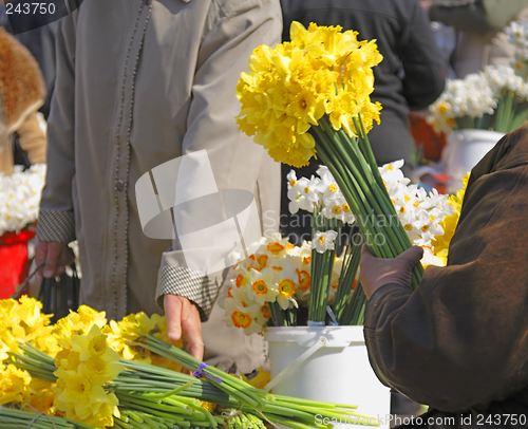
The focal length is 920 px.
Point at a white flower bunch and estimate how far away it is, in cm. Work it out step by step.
Position in the image: (270, 282)
Opposite edges: (224, 318), (339, 258)
Apparent span = √((339 − 224)² + (318 − 258)²) = 130 px
True span ≈ 19.0 cm
Distance = focal length × true span / apparent span = 920 × 19.0 / 130 = 134.5 cm
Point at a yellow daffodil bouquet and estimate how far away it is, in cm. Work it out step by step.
Position in the image: (323, 124)
Opposite edges: (291, 24), (414, 286)
Apparent span = √((414 − 291)² + (286 − 24)²) = 289 px
True span ≈ 36.0 cm
Distance = focal length × true span / apparent span = 920 × 36.0 / 289 = 114.6 cm
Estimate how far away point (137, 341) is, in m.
1.363
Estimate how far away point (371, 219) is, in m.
1.156
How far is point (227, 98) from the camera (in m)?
1.483
